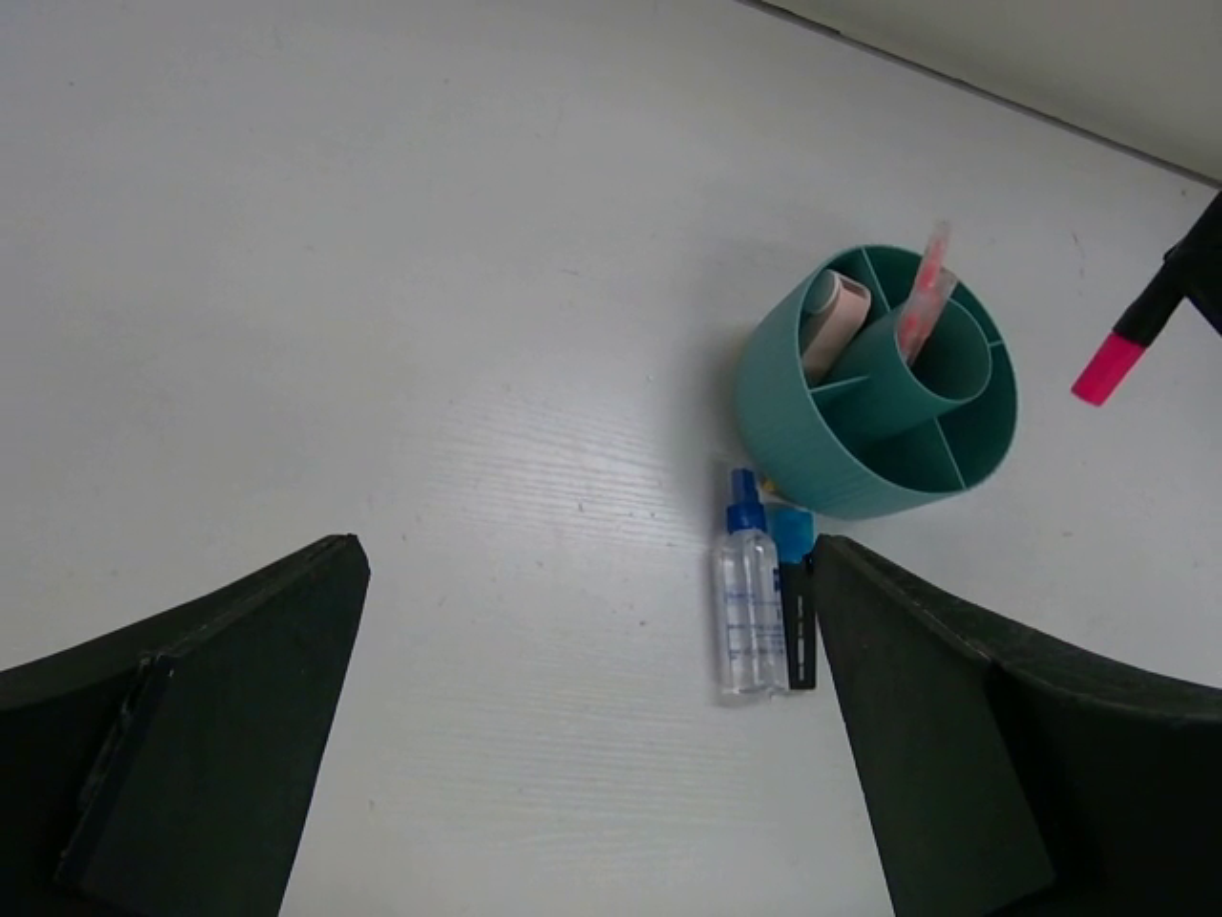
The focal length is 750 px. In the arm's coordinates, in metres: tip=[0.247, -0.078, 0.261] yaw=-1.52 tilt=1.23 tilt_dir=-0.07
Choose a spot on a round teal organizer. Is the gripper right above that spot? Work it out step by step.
Round teal organizer: at (888, 438)
Going straight down, the gripper lands at: (444, 652)
Offset right in the picture ≈ 0.241 m
Offset up in the picture ≈ 0.123 m
Picture right, in the arm's axes = (cos(yaw), sin(yaw)) = (cos(-1.52), sin(-1.52)) = (0.051, -0.999)
Picture up, in the arm's axes = (-sin(yaw), cos(yaw)) = (0.999, 0.051)
Move = offset right × picture right + offset up × picture up = 0.241 × (0.051, -0.999) + 0.123 × (0.999, 0.051) = (0.135, -0.234) m
New position = tip + move = (0.247, -0.078) + (0.135, -0.234) = (0.382, -0.312) m
Length of the move = √(0.135² + (-0.234)²) = 0.270 m
Lined up (within 0.02 m)? 0.270 ≥ 0.02, so no
